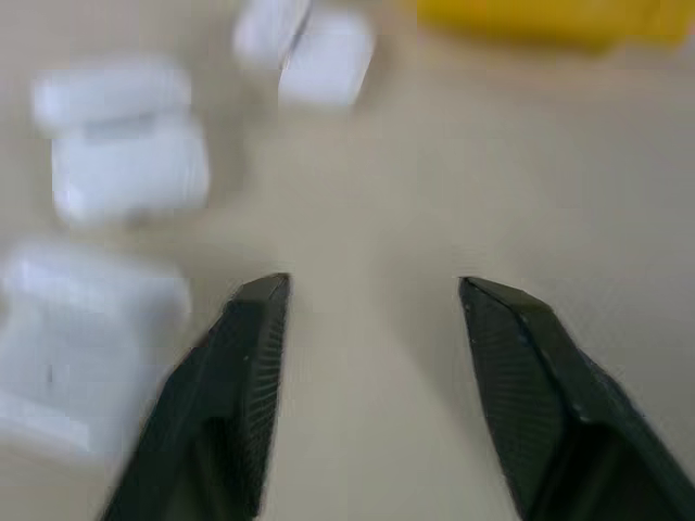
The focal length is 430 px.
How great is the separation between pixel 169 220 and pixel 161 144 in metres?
0.027

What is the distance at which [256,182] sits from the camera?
0.167 meters

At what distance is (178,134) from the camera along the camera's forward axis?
0.153 metres

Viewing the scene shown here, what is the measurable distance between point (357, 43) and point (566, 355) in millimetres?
163

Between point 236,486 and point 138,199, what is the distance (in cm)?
10.6

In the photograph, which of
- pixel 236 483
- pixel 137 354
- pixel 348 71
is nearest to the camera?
pixel 236 483

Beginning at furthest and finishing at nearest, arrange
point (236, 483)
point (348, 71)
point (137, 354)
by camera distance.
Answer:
point (348, 71)
point (137, 354)
point (236, 483)

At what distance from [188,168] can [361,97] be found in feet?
0.282

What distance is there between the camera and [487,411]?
0.273 ft

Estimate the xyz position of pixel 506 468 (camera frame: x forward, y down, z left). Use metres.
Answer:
(0.074, 0.036, -0.028)

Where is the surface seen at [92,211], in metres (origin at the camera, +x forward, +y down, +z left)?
(0.139, -0.017, 0.083)

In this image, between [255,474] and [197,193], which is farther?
[197,193]

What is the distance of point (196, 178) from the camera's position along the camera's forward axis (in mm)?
149

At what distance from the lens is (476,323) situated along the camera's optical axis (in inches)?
3.57

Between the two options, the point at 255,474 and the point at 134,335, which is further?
the point at 134,335

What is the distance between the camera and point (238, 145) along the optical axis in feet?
0.576

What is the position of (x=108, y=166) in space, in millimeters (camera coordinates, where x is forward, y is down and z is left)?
(144, -33, 81)

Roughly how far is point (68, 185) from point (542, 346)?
15.2cm

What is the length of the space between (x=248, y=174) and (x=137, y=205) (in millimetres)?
45

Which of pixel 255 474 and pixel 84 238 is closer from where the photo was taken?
pixel 255 474

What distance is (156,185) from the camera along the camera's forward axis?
143mm

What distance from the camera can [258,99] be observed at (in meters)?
0.188

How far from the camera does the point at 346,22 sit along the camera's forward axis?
18.8cm
